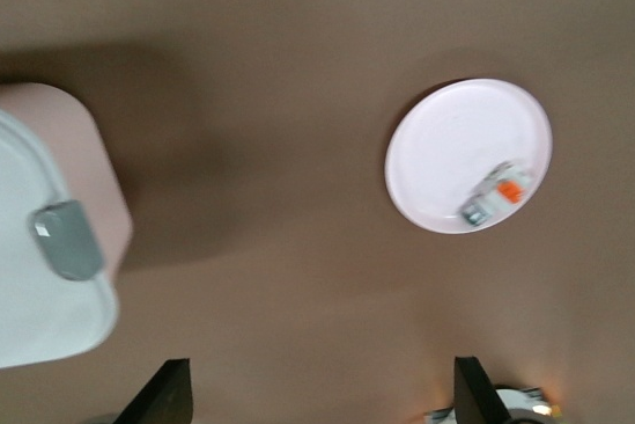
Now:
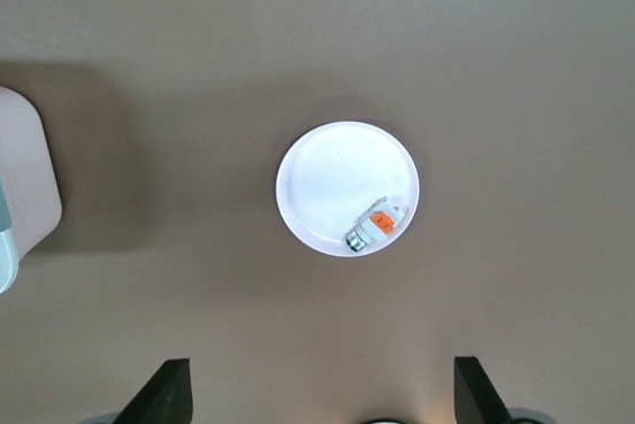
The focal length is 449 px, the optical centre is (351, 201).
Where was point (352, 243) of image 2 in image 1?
[472, 218]
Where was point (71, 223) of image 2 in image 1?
[142, 233]
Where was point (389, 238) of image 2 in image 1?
[513, 207]
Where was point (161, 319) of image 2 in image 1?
[253, 322]
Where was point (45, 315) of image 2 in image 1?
[122, 335]
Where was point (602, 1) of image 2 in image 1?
out of view
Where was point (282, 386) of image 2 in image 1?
[386, 369]
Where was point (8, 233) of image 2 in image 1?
[105, 273]
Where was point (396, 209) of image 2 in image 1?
[521, 174]
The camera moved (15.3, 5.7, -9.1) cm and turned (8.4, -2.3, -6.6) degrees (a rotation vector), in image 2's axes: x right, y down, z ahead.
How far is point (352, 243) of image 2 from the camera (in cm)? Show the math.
Match in image 1: (472, 218)
Lens distortion: small
Corrected for the turn = (472, 218) rotated by (-8.4, 2.3, 6.6) degrees = (487, 301)
Shift in x = 487 − 352 = 135 px
Pixels from centre = 487 − 351 = 136 px
Depth = (focal length × move right − pixels from centre × move ahead) ÷ shift = (449 × 15.3 − 136 × (-9.1)) ÷ 135 = (6869.7 − (-1237.6)) ÷ 135 = 8107.3 ÷ 135 = 60.1 cm
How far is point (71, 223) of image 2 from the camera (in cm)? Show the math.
Match in image 1: (142, 233)
Lens distortion: small
Corrected for the turn = (142, 233) rotated by (-8.4, 2.3, 6.6) degrees = (154, 276)
Shift in x = 154 − 71 = 83 px
Pixels from centre = 154 − 351 = -197 px
Depth = (focal length × move right − pixels from centre × move ahead) ÷ shift = (449 × 15.3 − (-197) × (-9.1)) ÷ 83 = (6869.7 − 1792.7) ÷ 83 = 5077 ÷ 83 = 61.2 cm
